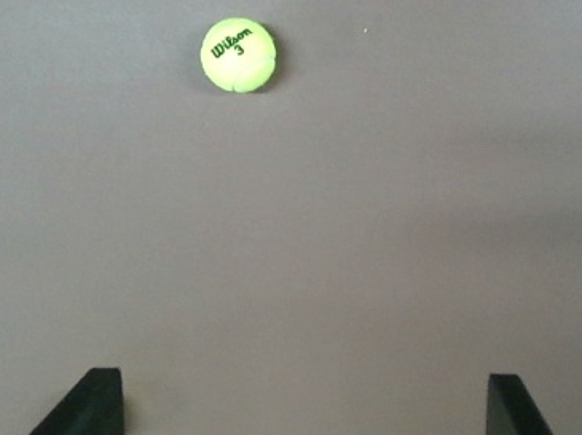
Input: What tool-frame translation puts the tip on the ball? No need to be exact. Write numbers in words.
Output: eighty-five millimetres to the left, one hundred forty millimetres up, four hundred millimetres forward
